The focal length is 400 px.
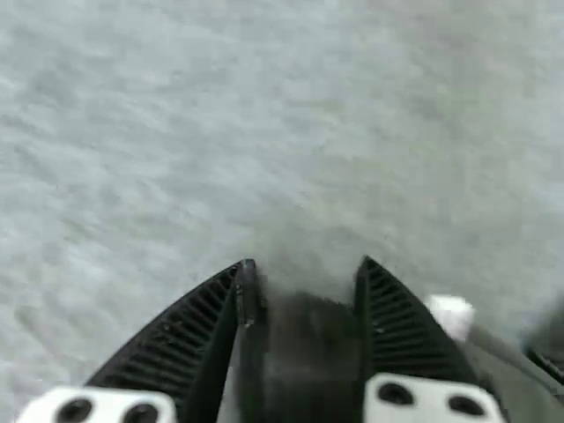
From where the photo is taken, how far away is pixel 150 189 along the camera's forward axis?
0.413 ft

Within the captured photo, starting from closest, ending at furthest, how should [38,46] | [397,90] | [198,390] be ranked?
[198,390] → [38,46] → [397,90]

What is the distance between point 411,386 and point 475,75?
4.32 inches

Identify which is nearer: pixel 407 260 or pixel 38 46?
pixel 38 46

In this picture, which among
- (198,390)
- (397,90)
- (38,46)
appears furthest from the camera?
(397,90)

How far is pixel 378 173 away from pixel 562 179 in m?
0.069

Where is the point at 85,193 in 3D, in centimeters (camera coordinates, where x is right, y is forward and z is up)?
(-5.7, 12.3, 0.4)

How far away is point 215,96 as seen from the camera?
0.125 meters

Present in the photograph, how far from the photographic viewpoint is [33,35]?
0.114 m

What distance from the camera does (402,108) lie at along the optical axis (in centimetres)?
13.7

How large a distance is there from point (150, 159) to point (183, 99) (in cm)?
2.1

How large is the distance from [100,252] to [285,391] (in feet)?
0.256

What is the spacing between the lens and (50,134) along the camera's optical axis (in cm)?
11.8

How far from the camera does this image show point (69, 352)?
0.421 feet

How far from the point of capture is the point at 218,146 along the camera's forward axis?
5.04 inches

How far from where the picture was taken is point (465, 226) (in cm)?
14.5

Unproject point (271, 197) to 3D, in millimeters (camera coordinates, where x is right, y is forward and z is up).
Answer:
(0, 134, 3)

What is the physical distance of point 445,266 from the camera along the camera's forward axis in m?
0.147

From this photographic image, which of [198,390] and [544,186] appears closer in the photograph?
[198,390]

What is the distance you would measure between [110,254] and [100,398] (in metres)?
0.062

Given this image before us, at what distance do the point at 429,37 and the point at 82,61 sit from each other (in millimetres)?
110

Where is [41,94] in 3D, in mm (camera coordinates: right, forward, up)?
(-67, 116, 33)

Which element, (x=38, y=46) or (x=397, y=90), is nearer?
(x=38, y=46)
